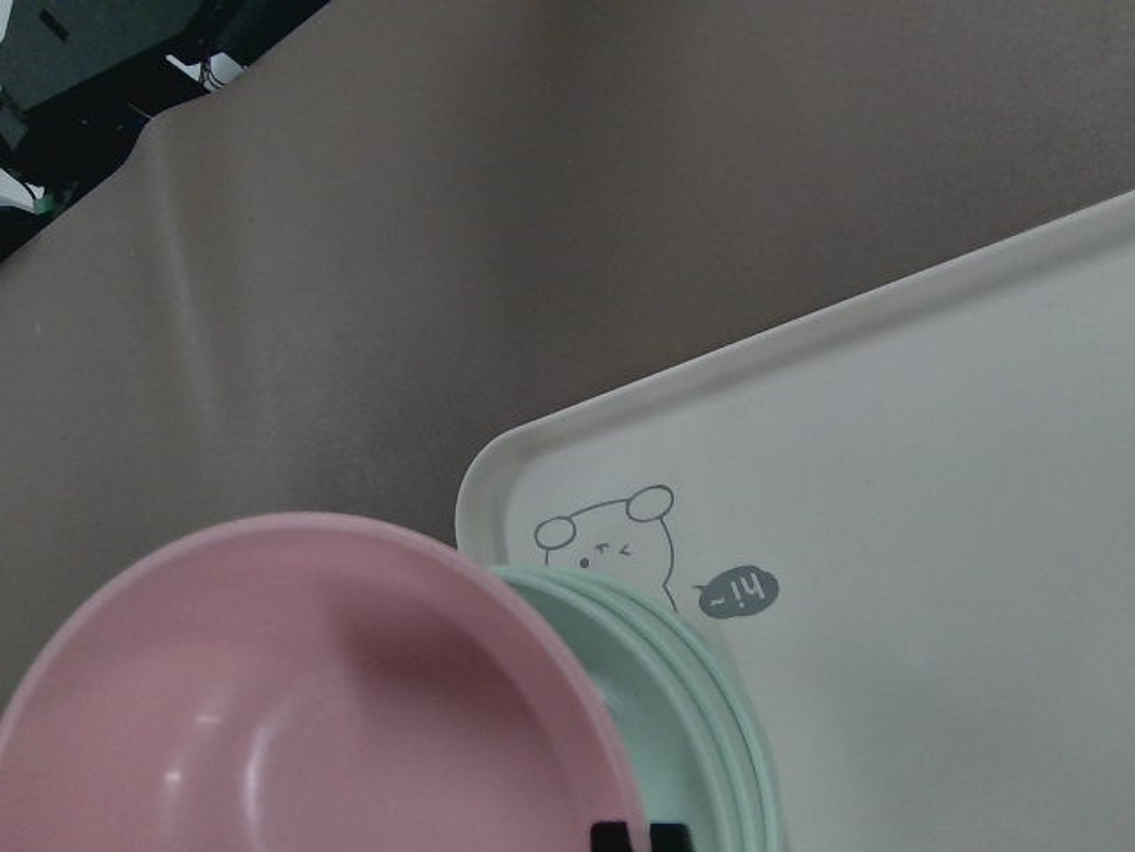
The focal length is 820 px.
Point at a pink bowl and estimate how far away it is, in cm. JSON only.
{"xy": [300, 709], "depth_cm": 19.5}
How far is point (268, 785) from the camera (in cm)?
19.3
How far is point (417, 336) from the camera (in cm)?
37.3
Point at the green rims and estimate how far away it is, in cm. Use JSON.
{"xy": [717, 709], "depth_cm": 20.3}
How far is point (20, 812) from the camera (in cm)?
16.8
